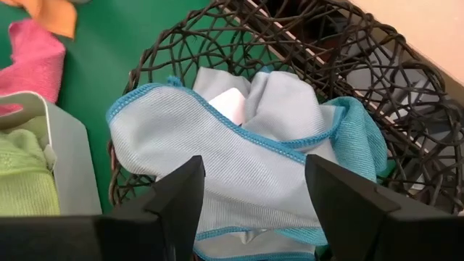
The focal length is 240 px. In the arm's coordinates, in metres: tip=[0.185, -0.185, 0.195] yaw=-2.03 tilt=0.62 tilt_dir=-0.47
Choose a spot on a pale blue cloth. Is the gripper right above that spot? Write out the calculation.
Pale blue cloth: at (239, 151)
Spot straight below the gripper: (246, 178)
Error right in the image ≈ -0.004 m
Error up in the image ≈ 0.018 m
Image right, in the arm's axes = (cos(yaw), sin(yaw)) = (cos(-2.03), sin(-2.03)) = (-0.443, -0.896)
Image up, in the arm's axes = (-sin(yaw), cos(yaw)) = (0.896, -0.443)
Move = error right × image right + error up × image up = -0.004 × (-0.443, -0.896) + 0.018 × (0.896, -0.443) = (0.018, -0.004) m
Goal = tip + move = (0.185, -0.185) + (0.018, -0.004) = (0.203, -0.189) m
Distance to move = √(0.018² + (-0.004)²) = 0.018 m
Lined up (within 0.02 m)? 0.018 < 0.02, so yes
